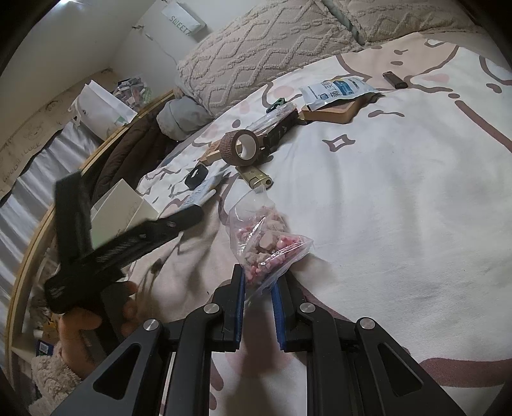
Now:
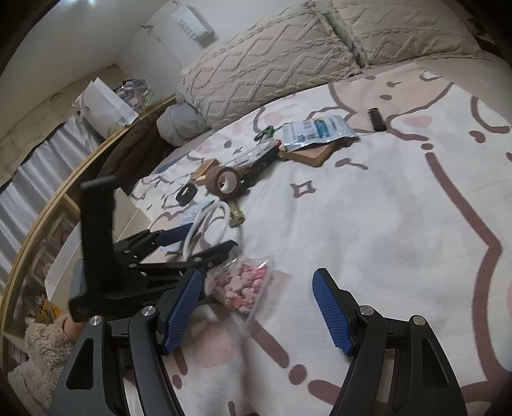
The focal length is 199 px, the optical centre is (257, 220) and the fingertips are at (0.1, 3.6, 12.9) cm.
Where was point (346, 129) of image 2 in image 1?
[368, 87]
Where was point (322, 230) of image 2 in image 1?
[380, 175]
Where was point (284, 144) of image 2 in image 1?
[306, 104]
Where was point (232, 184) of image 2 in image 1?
[251, 149]
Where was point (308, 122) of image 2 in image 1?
[328, 83]
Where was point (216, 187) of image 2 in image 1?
[234, 152]
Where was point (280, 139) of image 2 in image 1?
[297, 104]
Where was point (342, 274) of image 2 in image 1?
[421, 217]
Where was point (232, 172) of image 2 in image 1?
[250, 136]
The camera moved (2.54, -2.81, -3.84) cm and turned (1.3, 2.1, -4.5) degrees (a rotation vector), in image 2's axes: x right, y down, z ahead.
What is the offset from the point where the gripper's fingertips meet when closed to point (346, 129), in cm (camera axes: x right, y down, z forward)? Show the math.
In image 1: (368, 87)
Lens distortion: too large to triangulate
Depth by eye: about 21.5 cm
Right of the camera: about 11.3 cm
Down from the camera: about -11.7 cm
From the fingertips = (right, down, depth) - fingertips = (11.3, -11.7, 21.5) - (0.1, 3.6, 12.9) = (11.2, -15.3, 8.6) cm
Between the fingers? no
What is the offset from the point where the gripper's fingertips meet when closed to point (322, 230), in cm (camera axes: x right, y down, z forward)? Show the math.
In image 1: (380, 175)
Lens distortion: too large to triangulate
Depth by eye: about 14.8 cm
Right of the camera: about 5.0 cm
Down from the camera: about 0.8 cm
From the fingertips = (right, down, depth) - fingertips = (5.0, 0.8, 14.8) - (0.1, 3.6, 12.9) = (4.9, -2.8, 1.9) cm
Between the fingers? no
